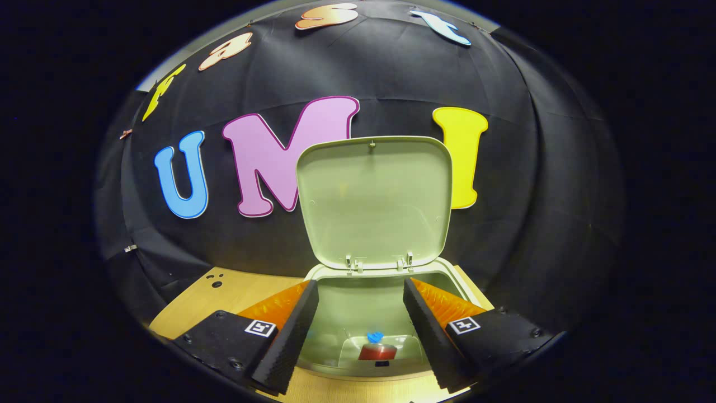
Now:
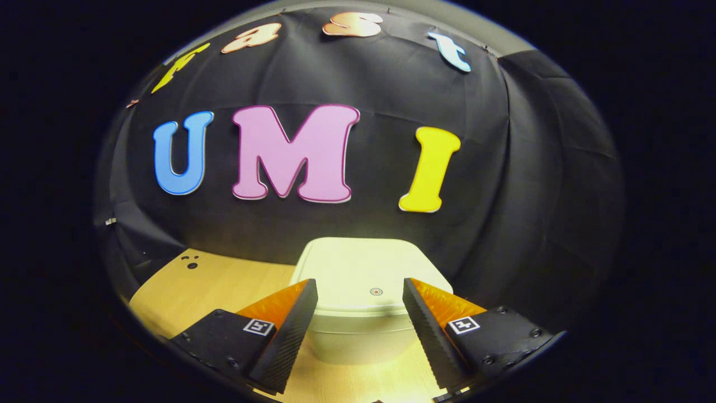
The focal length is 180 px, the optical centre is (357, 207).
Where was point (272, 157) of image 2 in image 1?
[270, 168]
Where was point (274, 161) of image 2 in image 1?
[273, 172]
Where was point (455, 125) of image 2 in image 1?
[476, 102]
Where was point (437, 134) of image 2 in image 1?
[458, 113]
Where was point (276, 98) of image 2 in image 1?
[261, 104]
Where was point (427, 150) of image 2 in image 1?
[449, 134]
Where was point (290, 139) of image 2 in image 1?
[284, 145]
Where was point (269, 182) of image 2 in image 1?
[273, 196]
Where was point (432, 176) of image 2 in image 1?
[460, 164]
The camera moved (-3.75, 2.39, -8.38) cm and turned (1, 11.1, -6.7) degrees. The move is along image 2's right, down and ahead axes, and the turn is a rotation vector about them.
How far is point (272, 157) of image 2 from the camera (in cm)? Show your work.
Same point in image 1: (270, 168)
Lens distortion: too large to triangulate
Depth by eye ≈ 43.0 cm
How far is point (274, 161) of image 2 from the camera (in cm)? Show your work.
Same point in image 1: (273, 172)
Lens distortion: too large to triangulate
Depth by eye ≈ 43.6 cm
